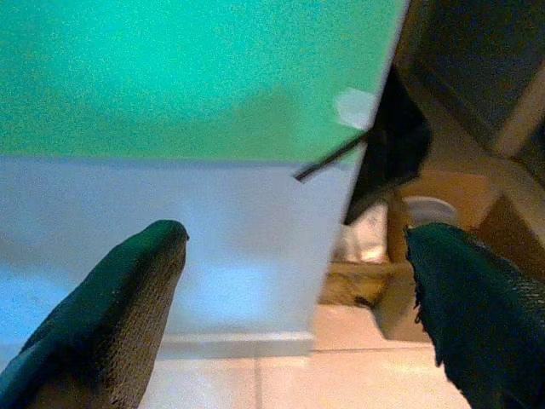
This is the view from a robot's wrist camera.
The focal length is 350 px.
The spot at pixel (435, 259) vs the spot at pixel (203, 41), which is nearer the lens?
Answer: the spot at pixel (435, 259)
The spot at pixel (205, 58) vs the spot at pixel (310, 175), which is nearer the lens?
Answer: the spot at pixel (205, 58)
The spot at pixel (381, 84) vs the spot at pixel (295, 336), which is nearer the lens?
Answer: the spot at pixel (381, 84)
